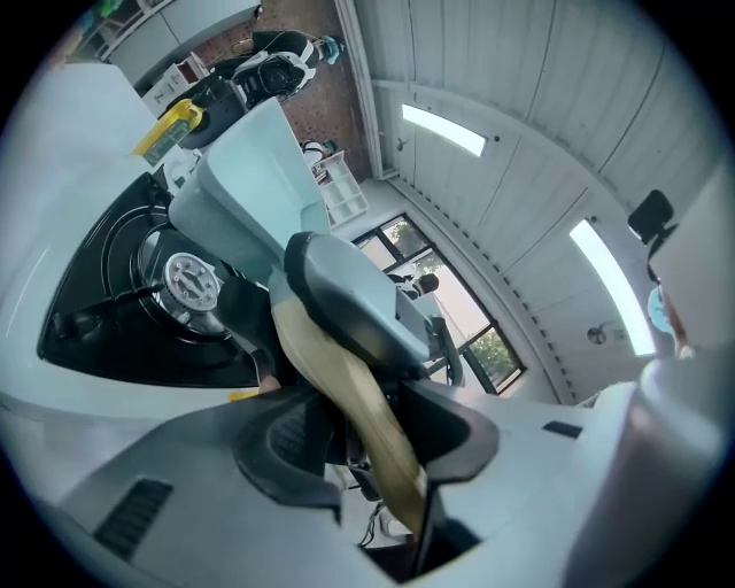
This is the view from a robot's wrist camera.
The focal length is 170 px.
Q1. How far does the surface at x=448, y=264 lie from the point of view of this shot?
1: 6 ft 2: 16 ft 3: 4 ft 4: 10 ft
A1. 4

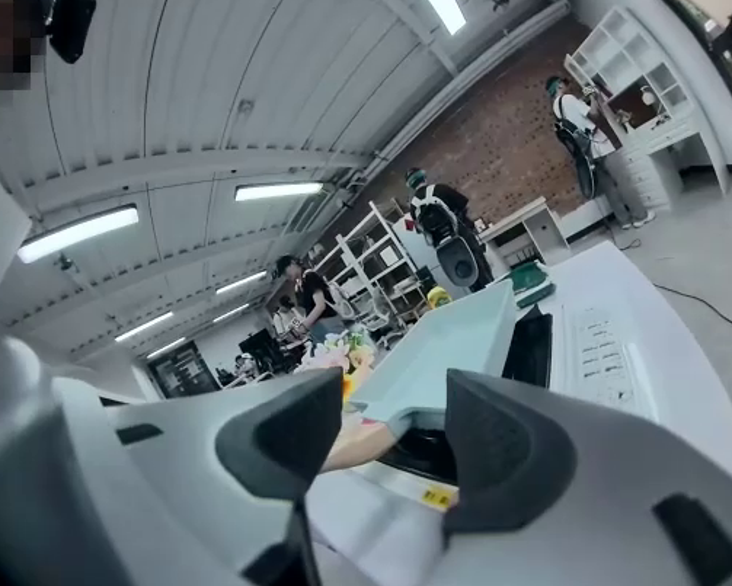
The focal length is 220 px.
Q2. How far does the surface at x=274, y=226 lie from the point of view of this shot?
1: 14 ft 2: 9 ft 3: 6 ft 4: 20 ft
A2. 1

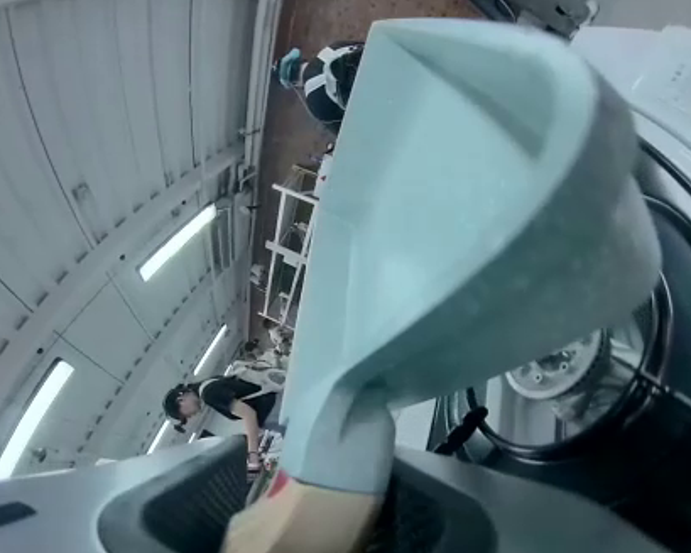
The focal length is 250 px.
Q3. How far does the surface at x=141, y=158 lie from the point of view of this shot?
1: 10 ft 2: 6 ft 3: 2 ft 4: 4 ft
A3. 2

